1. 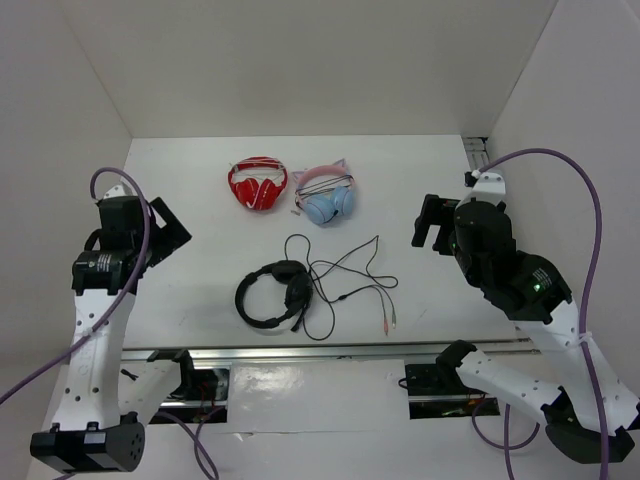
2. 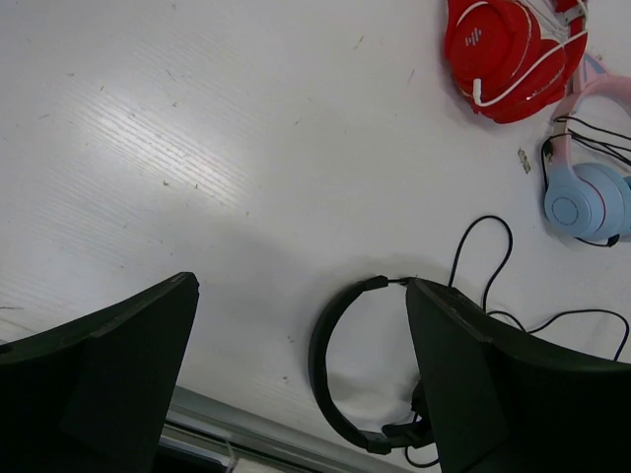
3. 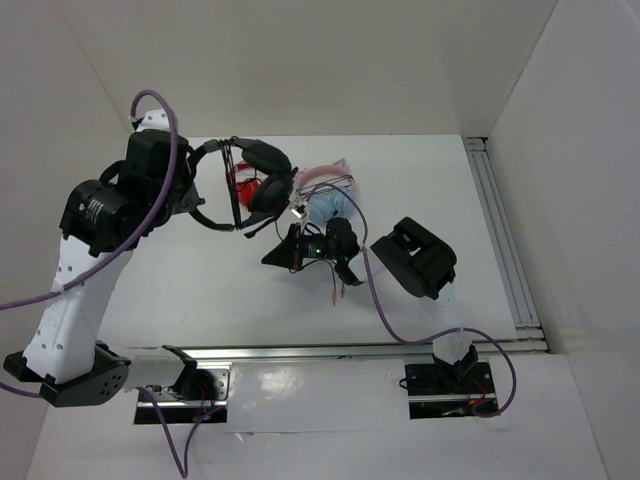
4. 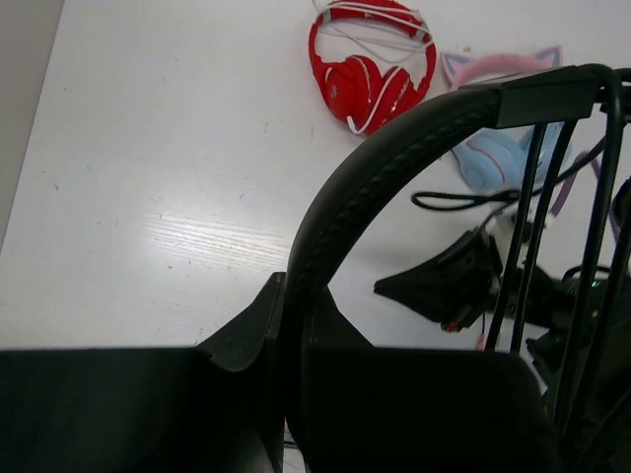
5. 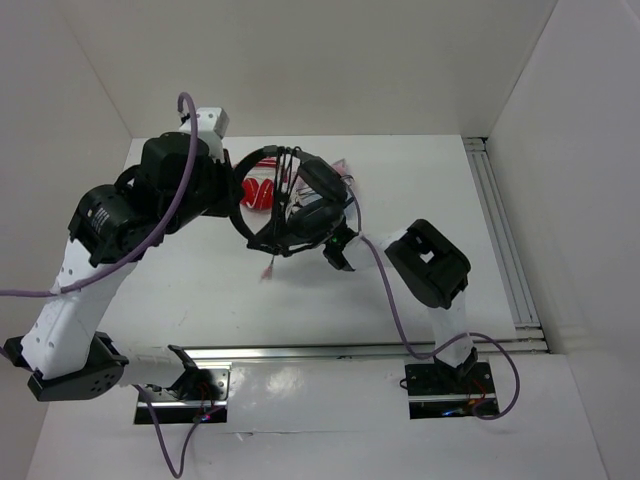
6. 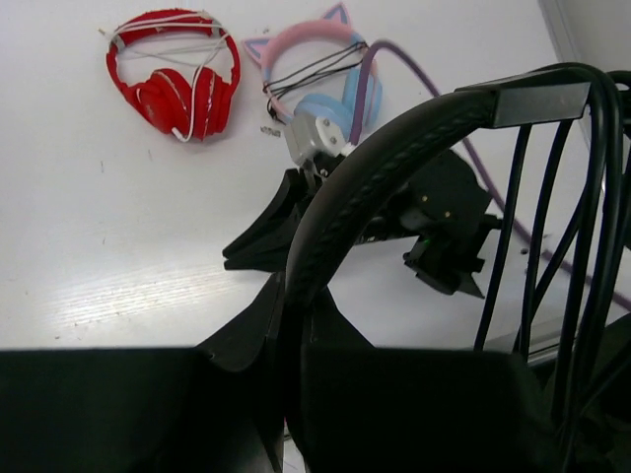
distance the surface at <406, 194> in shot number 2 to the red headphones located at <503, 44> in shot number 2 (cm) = 16.0
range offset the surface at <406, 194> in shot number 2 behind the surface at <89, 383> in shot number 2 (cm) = 32.9
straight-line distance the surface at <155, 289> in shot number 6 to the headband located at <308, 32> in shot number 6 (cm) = 44.2
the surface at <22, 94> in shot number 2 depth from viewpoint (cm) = 29.8
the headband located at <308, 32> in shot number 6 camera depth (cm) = 59.1
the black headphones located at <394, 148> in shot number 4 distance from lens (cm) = 9.6
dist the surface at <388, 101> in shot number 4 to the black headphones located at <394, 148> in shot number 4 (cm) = 41.2
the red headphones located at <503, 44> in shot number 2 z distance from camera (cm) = 34.2
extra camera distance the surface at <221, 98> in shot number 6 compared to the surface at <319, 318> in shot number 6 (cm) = 40.4
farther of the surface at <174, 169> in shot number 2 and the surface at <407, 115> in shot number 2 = surface at <407, 115> in shot number 2
